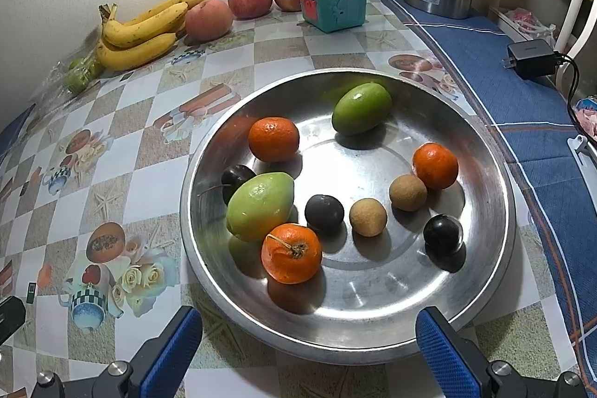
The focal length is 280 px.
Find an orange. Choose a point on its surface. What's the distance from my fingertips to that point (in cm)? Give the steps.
Where the fingertips would meet: pixel (309, 309), depth ≈ 12.9 cm
Orange: pixel (273, 137), depth ≈ 20.2 cm
Ahead = object depth − fingertip depth = 20.2 − 12.9 = 7.3 cm
Right of the fingertips ≈ -2.6 cm
Down from the fingertips ≈ -10.6 cm
Straight-line distance = √(ahead² + right² + down²) = √(7.3² + (-2.6)² + (-10.6)²) = 13.1 cm
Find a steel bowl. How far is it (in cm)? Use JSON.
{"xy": [355, 313], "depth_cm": 17.5}
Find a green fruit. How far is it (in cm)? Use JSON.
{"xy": [363, 108], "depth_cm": 21.0}
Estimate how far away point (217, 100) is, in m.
0.27
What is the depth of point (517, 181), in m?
0.20
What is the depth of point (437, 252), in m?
0.18
